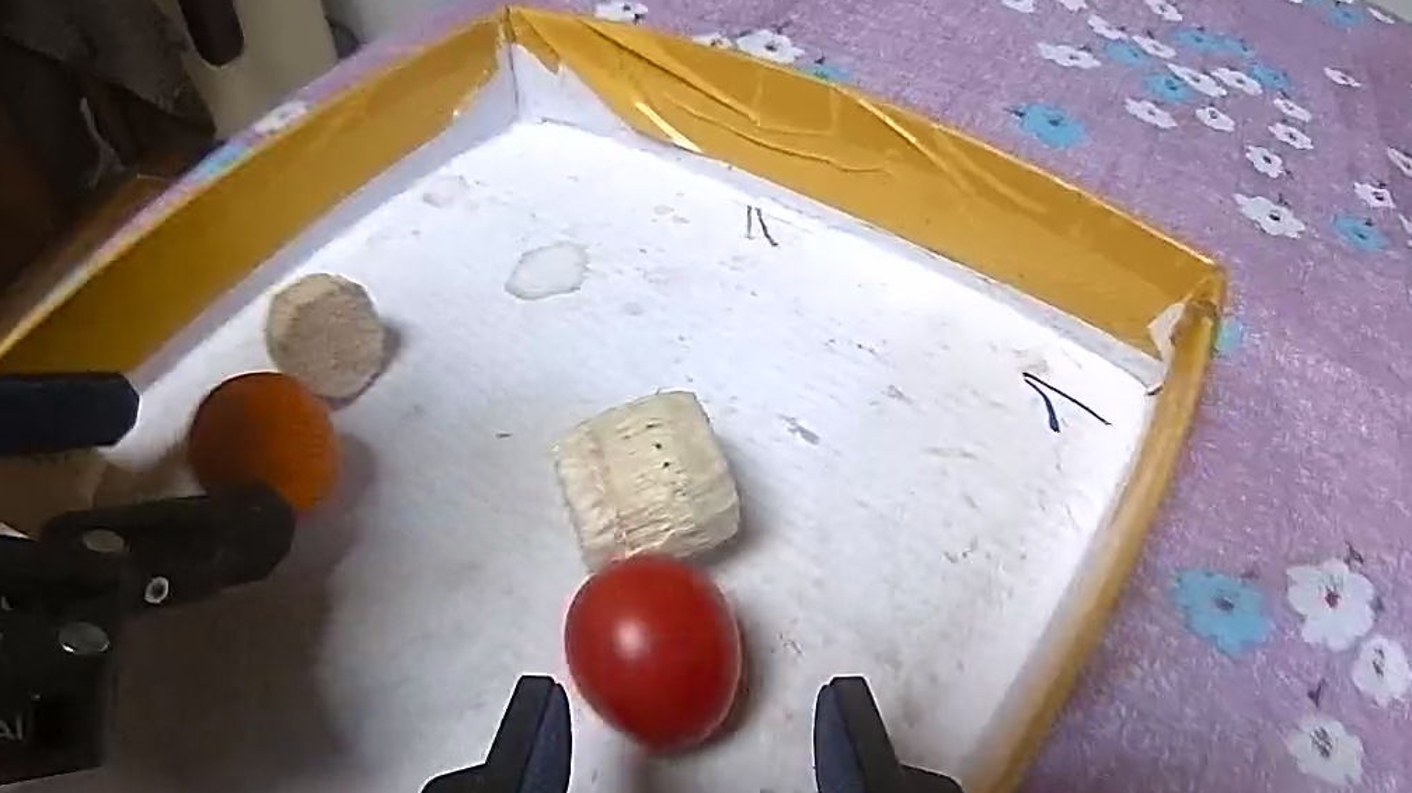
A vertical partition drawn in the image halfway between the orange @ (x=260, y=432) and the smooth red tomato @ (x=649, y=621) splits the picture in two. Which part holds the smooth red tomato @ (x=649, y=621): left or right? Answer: Right.
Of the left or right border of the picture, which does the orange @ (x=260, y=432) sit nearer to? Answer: Left.
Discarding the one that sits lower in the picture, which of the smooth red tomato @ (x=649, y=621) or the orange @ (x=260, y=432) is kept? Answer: The orange.
